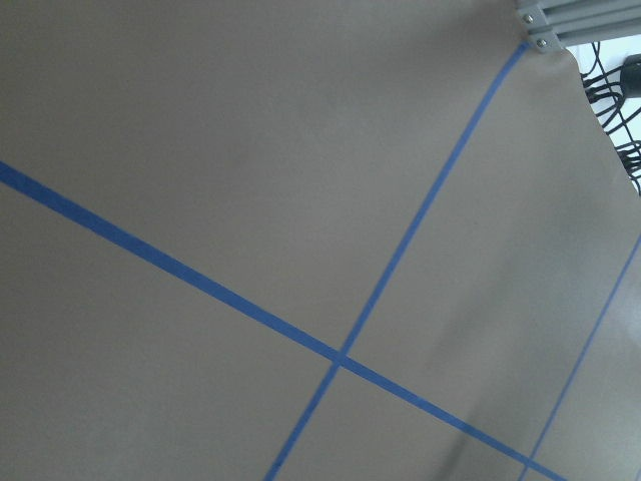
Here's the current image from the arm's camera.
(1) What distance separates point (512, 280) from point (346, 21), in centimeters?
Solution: About 33 cm apart.
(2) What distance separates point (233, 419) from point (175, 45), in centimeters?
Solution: About 27 cm apart.
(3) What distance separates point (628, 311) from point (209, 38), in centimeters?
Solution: About 68 cm apart.
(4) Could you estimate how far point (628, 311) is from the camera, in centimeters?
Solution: Roughly 67 cm.
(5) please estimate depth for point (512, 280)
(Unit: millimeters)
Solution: Estimated at 511 mm.
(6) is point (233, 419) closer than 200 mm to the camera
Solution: Nope
